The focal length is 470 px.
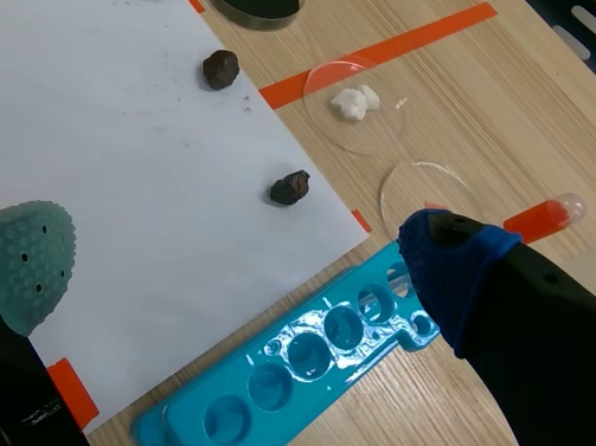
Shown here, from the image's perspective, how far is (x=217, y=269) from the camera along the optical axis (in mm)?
280

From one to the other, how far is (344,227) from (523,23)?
372 millimetres

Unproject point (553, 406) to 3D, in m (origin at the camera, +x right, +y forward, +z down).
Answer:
(0.042, 0.077, 0.030)

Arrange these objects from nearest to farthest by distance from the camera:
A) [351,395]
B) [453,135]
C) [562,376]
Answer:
[562,376]
[351,395]
[453,135]

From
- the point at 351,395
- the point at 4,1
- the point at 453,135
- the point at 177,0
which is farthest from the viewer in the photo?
the point at 453,135

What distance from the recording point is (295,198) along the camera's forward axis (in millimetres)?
304

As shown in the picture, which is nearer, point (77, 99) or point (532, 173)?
point (77, 99)

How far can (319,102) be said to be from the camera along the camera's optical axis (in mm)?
363

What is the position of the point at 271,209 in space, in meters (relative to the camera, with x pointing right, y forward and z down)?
(-0.018, 0.310, -0.009)

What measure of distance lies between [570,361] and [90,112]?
29.4cm

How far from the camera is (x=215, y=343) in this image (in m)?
0.262

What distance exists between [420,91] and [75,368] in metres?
0.341

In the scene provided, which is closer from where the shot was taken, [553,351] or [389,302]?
[553,351]

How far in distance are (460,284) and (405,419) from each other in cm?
22.0

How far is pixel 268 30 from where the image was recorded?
0.374 metres

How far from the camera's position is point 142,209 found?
10.94 inches

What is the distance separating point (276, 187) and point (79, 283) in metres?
0.131

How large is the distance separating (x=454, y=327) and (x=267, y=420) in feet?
0.549

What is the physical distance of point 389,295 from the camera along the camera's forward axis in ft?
0.964

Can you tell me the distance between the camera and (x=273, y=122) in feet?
1.112

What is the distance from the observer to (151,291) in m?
0.261

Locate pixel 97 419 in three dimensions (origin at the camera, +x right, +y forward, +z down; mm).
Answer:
(-99, 227, 98)

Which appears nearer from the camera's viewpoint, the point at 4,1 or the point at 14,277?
the point at 14,277
